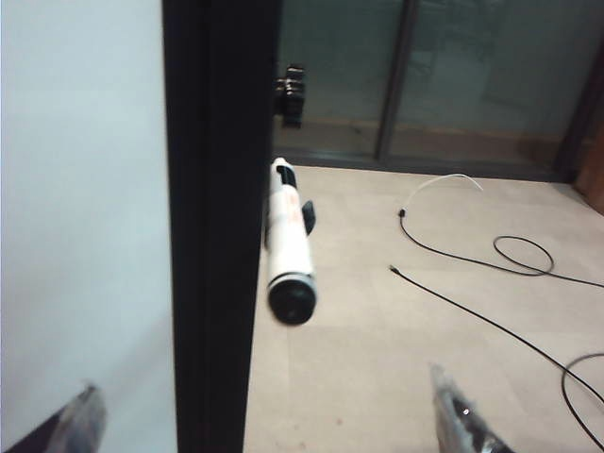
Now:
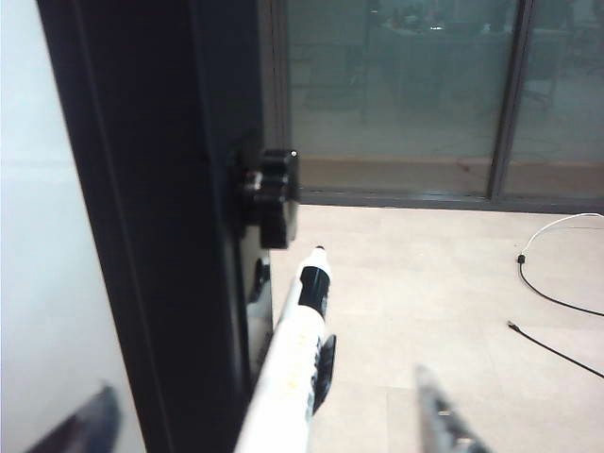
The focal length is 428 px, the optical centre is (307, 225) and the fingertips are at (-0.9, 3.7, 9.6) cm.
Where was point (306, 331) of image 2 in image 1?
[293, 196]
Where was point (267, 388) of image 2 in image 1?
[283, 218]
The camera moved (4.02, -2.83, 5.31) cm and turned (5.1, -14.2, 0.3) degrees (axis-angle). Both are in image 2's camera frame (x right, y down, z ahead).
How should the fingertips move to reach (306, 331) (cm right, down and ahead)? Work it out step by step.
Match in image 1: (293, 196)
Lens distortion: small
With the camera's turn undone = (293, 196) rotated by (-5.1, 14.2, -0.3) degrees = (400, 234)
Disparity in y = 234 - 331 = -97 px
Pixels from centre = 234 - 225 = 9 px
Depth = (focal length * move down - pixels from centre * move ahead) / disparity = (428 * (-2.83) - 9 * 5.31) / (-97) = (-1211.24 - 47.79) / (-97) = -1259.03 / (-97) = 13.0 cm
Right of the camera = (x - centre x) * depth / focal length = (306 - 307) * 13.0 / 428 = 0.0 cm
Down from the camera = (y - centre y) * depth / focal length = (331 - 225) * 13.0 / 428 = 3.2 cm
From the fingertips = (right, down, depth) - fingertips = (0.0, 3.2, 13.0) - (-0.9, 3.7, 9.6) = (0.9, -0.5, 3.4) cm
Would closing now pinch that exact spot? no
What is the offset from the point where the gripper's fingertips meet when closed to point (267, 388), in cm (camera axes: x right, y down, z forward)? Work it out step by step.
Match in image 1: (283, 218)
Lens distortion: small
With the camera's turn undone = (283, 218) rotated by (-5.1, 14.2, -0.3) degrees = (390, 256)
Disparity in y = 256 - 388 = -132 px
Pixels from centre = 256 - 225 = 31 px
Depth = (focal length * move down - pixels from centre * move ahead) / disparity = (428 * (-2.83) - 31 * 5.31) / (-132) = (-1211.24 - 164.61) / (-132) = -1375.85 / (-132) = 10.4 cm
Right of the camera = (x - centre x) * depth / focal length = (267 - 307) * 10.4 / 428 = -1.0 cm
Down from the camera = (y - centre y) * depth / focal length = (388 - 225) * 10.4 / 428 = 4.0 cm
From the fingertips = (right, down, depth) - fingertips = (-1.0, 4.0, 10.4) - (-0.9, 3.7, 9.6) = (-0.1, 0.3, 0.8) cm
Would closing now pinch that exact spot? maybe
